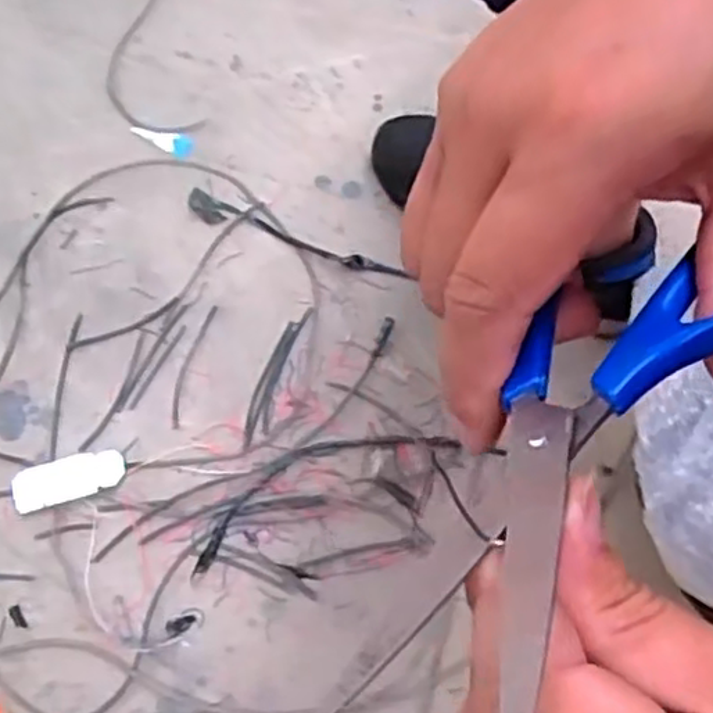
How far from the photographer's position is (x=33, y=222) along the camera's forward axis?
2.551 feet

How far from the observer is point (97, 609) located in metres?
0.687

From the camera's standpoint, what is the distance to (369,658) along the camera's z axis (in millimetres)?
678

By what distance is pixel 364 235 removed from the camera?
77.2 centimetres

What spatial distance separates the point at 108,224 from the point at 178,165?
3.32 inches

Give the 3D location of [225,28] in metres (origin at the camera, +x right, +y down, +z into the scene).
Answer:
(-0.128, -0.320, 0.833)

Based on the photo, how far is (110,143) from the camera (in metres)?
0.798

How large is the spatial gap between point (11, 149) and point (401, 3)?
1.316 feet

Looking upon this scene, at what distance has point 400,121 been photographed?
0.770 meters

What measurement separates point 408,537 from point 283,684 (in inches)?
6.04

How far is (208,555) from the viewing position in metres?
0.699

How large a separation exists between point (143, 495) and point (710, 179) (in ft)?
1.968

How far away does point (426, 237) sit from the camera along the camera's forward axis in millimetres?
218

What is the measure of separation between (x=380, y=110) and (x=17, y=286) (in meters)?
0.371

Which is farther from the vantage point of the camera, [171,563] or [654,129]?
[171,563]

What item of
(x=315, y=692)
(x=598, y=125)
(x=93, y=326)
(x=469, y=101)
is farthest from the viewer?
(x=93, y=326)

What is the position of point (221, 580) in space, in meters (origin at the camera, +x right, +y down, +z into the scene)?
(-0.111, 0.184, 0.694)

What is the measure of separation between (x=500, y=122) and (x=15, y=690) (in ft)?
2.126

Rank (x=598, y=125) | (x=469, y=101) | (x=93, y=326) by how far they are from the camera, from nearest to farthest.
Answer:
(x=598, y=125) → (x=469, y=101) → (x=93, y=326)

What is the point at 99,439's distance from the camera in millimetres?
726

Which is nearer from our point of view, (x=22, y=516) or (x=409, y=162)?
(x=22, y=516)

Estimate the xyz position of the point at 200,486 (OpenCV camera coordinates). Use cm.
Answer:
(-13.1, 10.9, 71.4)

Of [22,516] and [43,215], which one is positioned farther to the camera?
[43,215]
